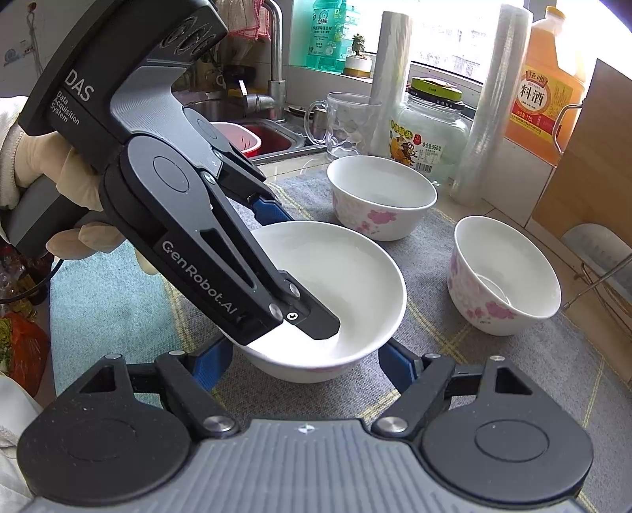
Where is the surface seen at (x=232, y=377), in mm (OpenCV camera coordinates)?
(-44, 65, 165)

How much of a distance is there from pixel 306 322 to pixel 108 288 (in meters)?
0.180

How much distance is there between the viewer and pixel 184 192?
92 millimetres

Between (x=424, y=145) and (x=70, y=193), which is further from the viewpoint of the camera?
(x=424, y=145)

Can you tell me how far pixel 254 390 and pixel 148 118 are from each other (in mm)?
152

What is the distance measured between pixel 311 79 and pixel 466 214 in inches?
19.25

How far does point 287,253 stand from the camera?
176 millimetres

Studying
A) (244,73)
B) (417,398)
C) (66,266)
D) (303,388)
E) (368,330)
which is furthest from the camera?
(244,73)

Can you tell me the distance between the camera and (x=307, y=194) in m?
0.322

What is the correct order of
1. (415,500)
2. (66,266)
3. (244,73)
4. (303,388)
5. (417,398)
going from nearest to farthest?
(415,500), (417,398), (303,388), (66,266), (244,73)

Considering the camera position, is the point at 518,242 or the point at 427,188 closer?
the point at 518,242

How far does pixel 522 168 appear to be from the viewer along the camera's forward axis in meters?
0.309

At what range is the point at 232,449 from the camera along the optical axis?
50 millimetres

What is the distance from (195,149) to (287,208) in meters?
0.181

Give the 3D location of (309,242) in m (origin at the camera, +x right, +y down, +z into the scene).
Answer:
(0.002, -0.016, 0.177)

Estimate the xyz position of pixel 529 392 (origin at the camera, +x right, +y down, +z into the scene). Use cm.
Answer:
(6.5, 3.6, 6.1)

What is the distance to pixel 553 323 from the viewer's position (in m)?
0.209

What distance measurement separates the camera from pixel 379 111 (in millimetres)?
354

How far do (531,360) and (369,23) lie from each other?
28.80 inches

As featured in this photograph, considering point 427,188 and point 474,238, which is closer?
point 474,238

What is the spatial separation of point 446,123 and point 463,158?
0.055 m

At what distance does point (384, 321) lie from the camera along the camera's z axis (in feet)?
0.447

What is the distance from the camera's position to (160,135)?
0.325 ft
